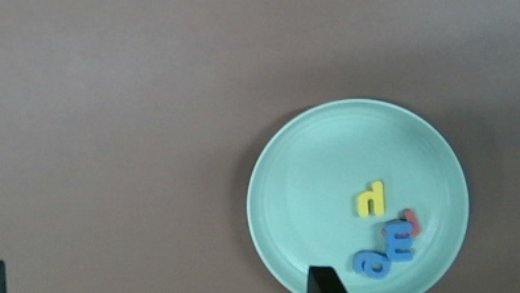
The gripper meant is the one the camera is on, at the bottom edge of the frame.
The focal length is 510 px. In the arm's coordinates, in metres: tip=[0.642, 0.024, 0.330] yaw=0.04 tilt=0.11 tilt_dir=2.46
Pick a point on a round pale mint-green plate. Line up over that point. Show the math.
Round pale mint-green plate: pixel (337, 148)
Where the gripper would land: (208, 155)
Error right in the image ≈ 0.122 m
Error up in the image ≈ 0.006 m
Image right, in the arm's axes = (cos(yaw), sin(yaw)) = (cos(0.04), sin(0.04)) = (0.999, 0.040)
Image up, in the arm's axes = (-sin(yaw), cos(yaw)) = (-0.040, 0.999)
Move = error right × image right + error up × image up = 0.122 × (0.999, 0.040) + 0.006 × (-0.040, 0.999) = (0.122, 0.011) m
Target = tip + move = (0.642, 0.024) + (0.122, 0.011) = (0.764, 0.035) m
Distance to move = √(0.122² + 0.011²) = 0.122 m
Lined up to begin with (within 0.02 m)? 0.122 ≥ 0.02, so no
